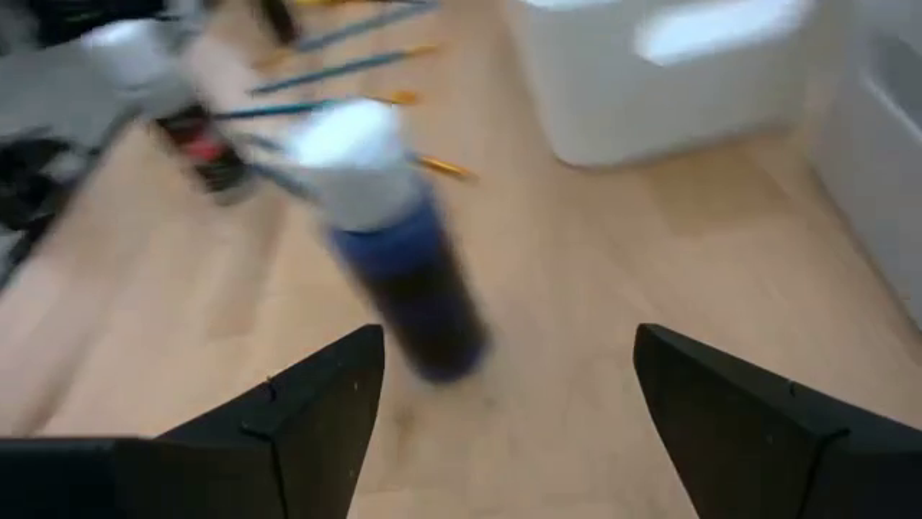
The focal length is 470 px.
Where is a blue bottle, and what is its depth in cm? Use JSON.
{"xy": [356, 173], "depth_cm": 11.8}
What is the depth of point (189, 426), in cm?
6.1
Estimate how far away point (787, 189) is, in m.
0.178
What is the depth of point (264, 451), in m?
0.056
